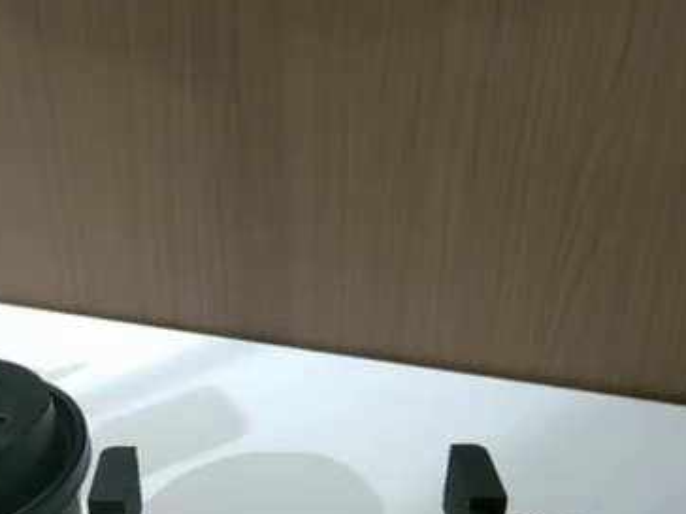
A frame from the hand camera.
sensor-to-spot at [515, 469] distance ... 36.6 cm.
the spot at [374, 55] camera distance ... 39.0 cm.
depth at the spot at [662, 479] ... 36.5 cm.
estimated depth of the spot at [375, 307] ... 44.7 cm.
the spot at [654, 215] z-depth ... 39.5 cm.
the spot at [641, 313] depth value ... 41.6 cm.
depth to the spot at [562, 110] ... 38.3 cm.
